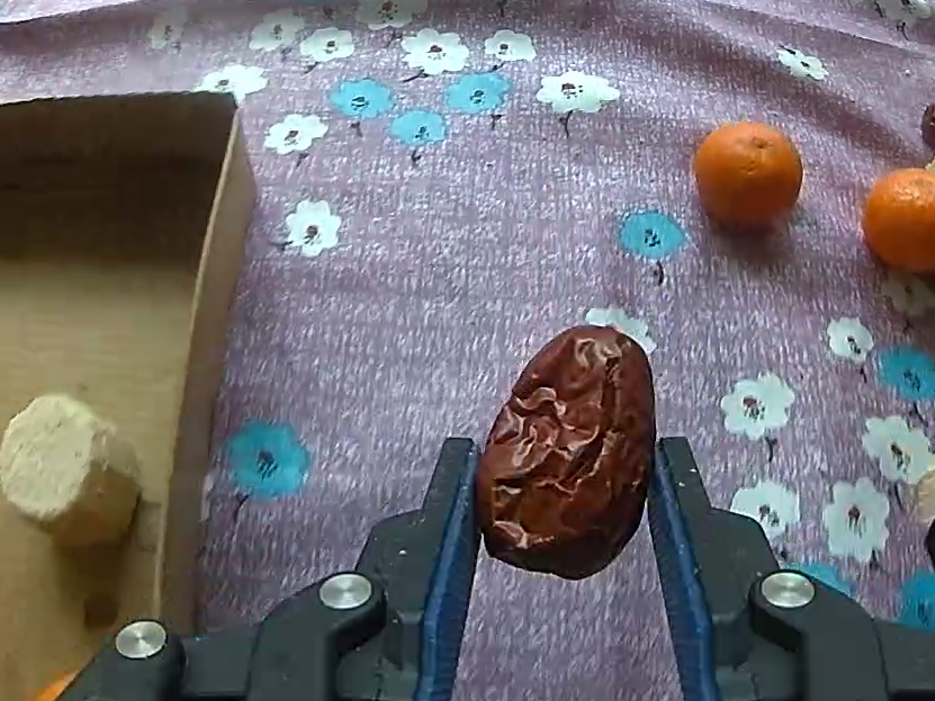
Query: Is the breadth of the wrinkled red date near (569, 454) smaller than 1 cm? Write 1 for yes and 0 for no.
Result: 0
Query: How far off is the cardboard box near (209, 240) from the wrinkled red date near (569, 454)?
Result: 10.8 cm
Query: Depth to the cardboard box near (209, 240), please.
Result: 15.5 cm
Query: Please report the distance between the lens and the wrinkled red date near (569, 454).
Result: 10.7 cm
